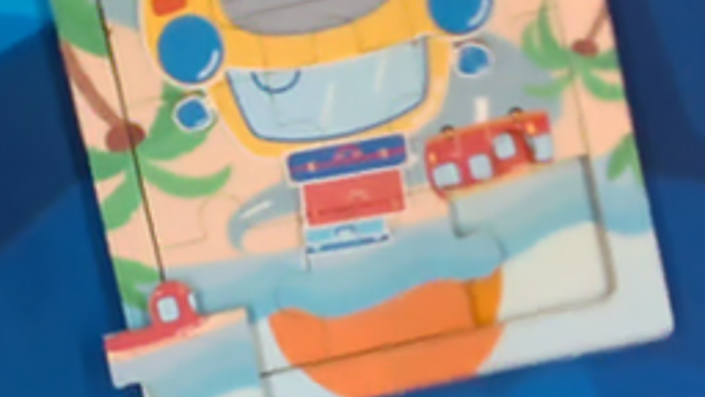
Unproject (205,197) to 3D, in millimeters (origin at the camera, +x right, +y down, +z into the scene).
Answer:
(-41, 0, 342)

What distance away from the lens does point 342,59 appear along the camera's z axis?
343 millimetres

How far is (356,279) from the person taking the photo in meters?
0.350

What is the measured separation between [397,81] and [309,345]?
0.255 feet

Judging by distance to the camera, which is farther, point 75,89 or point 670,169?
point 670,169

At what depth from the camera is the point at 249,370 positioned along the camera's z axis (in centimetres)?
34.8

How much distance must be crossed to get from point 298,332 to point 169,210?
0.163ft

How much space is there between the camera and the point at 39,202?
34.0 centimetres

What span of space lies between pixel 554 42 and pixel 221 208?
10.2 centimetres

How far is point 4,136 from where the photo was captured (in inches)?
13.25

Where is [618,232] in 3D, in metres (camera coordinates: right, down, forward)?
(0.073, 0.009, 0.358)

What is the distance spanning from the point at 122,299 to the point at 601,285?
0.134 m

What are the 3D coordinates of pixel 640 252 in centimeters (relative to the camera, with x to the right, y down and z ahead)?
(7.9, 1.5, 36.0)

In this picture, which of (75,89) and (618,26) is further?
(618,26)

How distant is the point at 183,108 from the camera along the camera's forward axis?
33.9 cm

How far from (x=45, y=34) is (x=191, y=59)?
4.1 cm

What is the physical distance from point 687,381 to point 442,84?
110mm

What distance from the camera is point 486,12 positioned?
1.135ft

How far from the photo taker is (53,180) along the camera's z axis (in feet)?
1.114

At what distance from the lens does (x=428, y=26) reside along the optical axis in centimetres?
34.5

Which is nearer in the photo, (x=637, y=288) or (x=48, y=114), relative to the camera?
(x=48, y=114)
